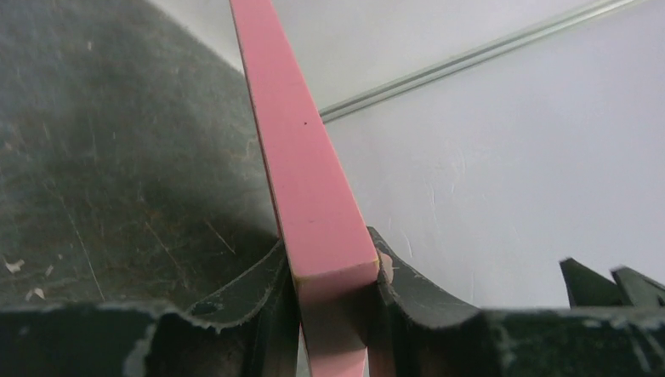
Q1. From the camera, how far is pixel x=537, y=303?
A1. approx. 68.2 centimeters

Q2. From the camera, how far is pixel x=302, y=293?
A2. approx. 9.2 centimeters

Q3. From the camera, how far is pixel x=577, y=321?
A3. approx. 3.3 centimeters

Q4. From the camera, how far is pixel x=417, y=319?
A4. approx. 6.1 centimeters

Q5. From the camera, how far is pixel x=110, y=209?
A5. approx. 33.9 centimeters

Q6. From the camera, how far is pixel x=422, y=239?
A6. approx. 78.2 centimeters

